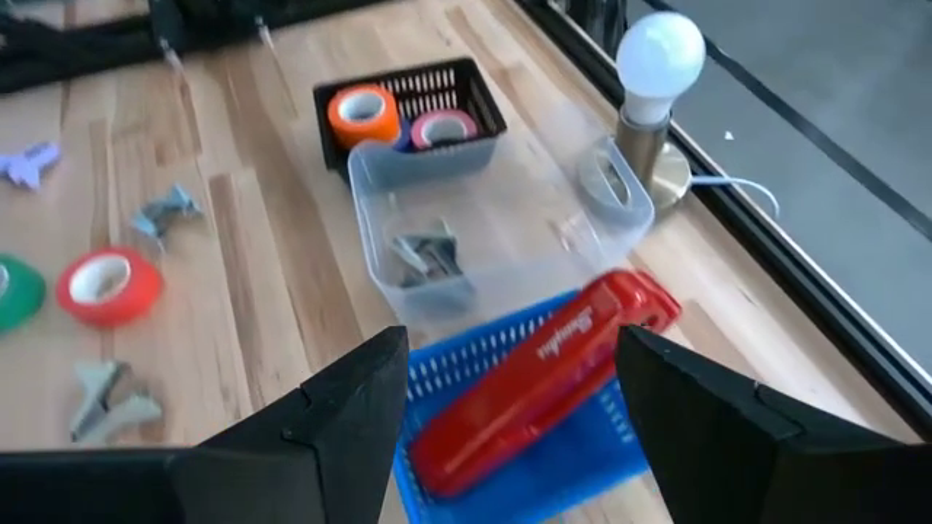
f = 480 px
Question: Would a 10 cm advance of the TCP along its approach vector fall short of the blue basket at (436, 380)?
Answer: yes

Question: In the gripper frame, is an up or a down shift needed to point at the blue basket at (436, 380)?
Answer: down

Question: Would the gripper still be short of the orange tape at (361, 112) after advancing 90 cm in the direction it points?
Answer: no

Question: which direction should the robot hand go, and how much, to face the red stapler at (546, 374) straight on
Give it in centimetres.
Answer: 2.4 cm right, 8.1 cm down

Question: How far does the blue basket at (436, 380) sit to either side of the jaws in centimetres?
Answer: 3.8 cm left

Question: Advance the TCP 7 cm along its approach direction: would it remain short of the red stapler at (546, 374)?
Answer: yes

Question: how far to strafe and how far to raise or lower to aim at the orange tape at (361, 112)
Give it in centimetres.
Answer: 12.0 cm left, 2.9 cm up

